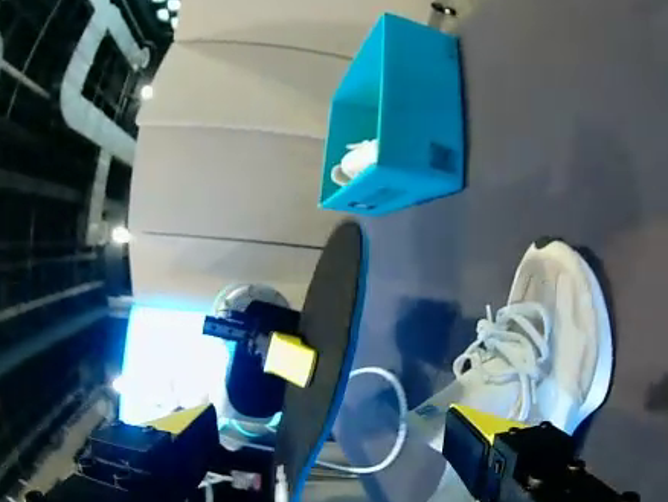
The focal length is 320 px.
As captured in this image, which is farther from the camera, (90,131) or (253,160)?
(90,131)

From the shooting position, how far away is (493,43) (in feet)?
1.196

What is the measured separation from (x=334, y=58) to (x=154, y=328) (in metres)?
2.172

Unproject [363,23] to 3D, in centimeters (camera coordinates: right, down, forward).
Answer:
(20.9, -165.5, 188.8)

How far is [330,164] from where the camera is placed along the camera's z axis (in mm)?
769

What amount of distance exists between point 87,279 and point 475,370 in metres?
7.221

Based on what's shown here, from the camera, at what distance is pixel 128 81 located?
5.311 m

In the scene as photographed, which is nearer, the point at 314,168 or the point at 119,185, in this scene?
the point at 314,168

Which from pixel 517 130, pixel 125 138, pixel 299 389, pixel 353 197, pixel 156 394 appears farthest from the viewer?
pixel 125 138

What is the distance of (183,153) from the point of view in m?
1.705

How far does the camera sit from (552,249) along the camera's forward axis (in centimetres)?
22.1

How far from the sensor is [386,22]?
420mm

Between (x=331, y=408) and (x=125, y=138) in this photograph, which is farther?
(x=125, y=138)

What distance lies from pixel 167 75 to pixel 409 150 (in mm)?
2000

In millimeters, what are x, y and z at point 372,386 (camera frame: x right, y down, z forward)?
(88, 300, 664)

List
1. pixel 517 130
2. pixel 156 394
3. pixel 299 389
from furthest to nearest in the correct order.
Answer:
pixel 156 394
pixel 517 130
pixel 299 389

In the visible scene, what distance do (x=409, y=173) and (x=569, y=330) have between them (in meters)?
0.291

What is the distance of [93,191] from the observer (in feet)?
17.246

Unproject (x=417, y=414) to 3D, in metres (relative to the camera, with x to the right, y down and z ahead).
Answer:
(0.060, 0.116, 0.203)

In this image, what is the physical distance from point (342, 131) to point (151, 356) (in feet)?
5.539

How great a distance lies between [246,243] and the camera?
192.0 cm

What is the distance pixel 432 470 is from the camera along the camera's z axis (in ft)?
1.275

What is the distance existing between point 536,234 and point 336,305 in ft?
0.825
